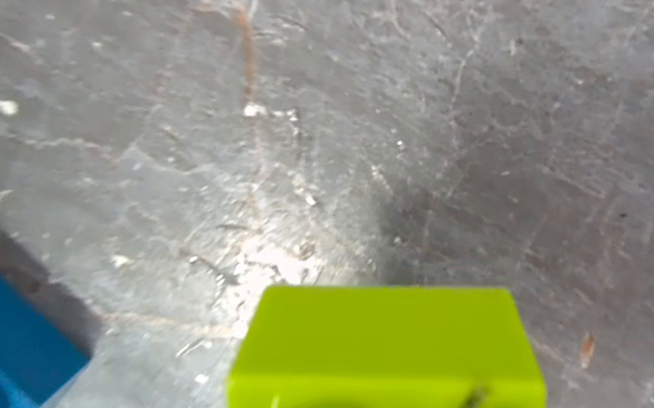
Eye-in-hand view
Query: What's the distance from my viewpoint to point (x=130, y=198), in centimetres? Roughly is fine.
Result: 13
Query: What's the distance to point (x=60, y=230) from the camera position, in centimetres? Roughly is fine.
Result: 14
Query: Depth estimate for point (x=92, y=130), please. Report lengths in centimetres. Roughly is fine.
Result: 13
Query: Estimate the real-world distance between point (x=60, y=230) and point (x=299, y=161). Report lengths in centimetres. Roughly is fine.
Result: 6
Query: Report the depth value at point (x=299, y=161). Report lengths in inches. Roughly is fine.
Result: 5
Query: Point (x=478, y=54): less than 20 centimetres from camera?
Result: Yes.
